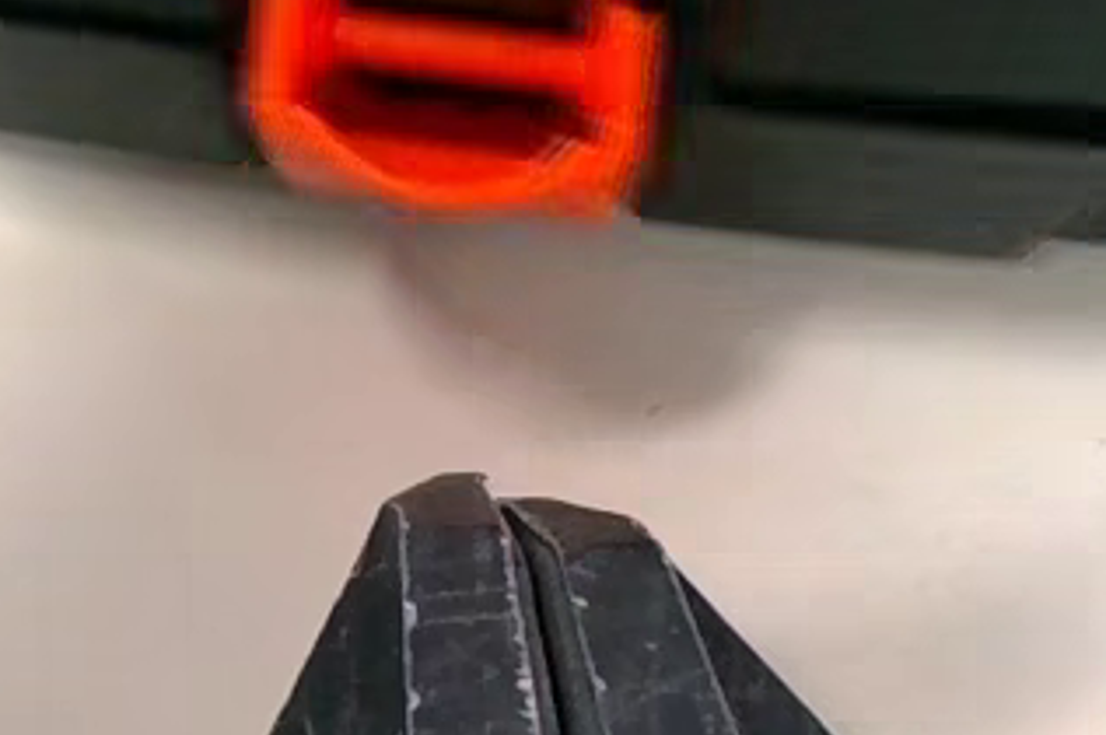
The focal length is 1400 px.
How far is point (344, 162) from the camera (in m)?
0.104
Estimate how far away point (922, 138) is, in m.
0.107
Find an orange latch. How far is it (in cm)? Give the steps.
Position in the image: (453, 78)
Opposite edges: (248, 31), (656, 74)
Size in pixels = √((656 - 248)² + (74 - 31)²) = 410 px
Physical size ≈ 3.0 cm
Depth = focal length · physical size / size in pixels = 1400 · 3.0 / 410 = 10.2 cm
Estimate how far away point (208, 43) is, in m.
0.113
